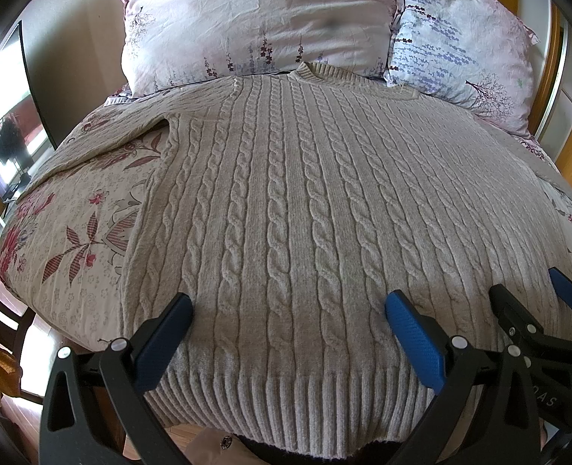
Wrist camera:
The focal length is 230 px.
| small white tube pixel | not in this picture |
